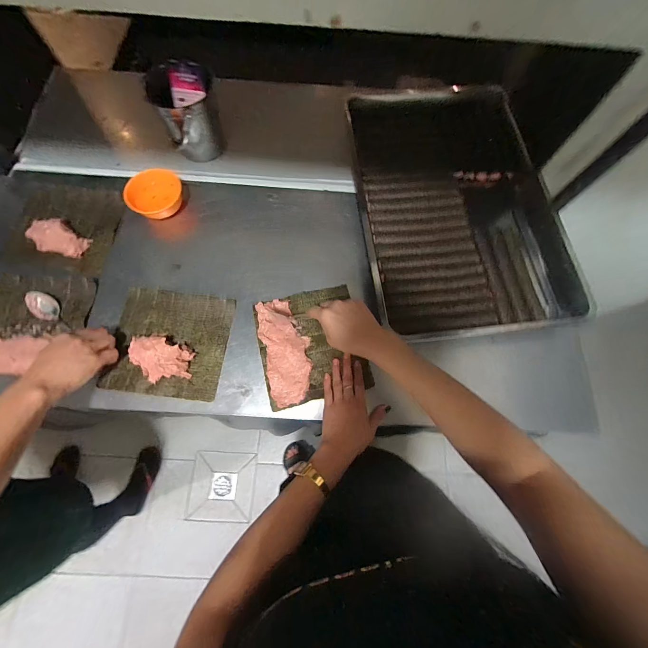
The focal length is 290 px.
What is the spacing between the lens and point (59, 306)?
0.533m

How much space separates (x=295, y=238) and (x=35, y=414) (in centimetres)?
49.2

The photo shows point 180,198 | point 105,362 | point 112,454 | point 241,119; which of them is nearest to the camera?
point 105,362

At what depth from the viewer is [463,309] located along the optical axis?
537mm

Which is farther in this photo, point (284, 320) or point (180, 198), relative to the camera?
point (180, 198)

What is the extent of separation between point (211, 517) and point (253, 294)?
3.454 ft

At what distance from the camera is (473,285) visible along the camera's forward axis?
1.809 ft

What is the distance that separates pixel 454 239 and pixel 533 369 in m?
0.307

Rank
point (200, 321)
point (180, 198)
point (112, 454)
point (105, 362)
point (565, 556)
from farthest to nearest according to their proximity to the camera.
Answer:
point (112, 454)
point (180, 198)
point (200, 321)
point (105, 362)
point (565, 556)

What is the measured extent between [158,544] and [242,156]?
1383 mm

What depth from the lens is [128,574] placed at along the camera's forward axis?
41.95 inches

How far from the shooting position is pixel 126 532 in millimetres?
1106

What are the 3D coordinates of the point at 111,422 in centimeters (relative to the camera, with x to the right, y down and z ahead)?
(-89.1, 41.2, 122.4)

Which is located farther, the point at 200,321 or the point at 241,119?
the point at 241,119

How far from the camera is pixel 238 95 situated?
67.9 centimetres

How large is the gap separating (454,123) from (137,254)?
2.418 ft

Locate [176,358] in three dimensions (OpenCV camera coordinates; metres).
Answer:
(-0.251, 0.059, 0.495)

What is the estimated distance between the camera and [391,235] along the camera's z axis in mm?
587

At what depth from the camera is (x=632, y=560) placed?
19.7 centimetres

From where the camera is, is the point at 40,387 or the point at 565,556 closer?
the point at 565,556

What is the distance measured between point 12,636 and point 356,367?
159.8 cm

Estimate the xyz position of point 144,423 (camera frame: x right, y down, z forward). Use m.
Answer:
(-0.793, 0.439, 1.287)

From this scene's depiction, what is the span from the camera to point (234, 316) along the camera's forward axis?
547mm
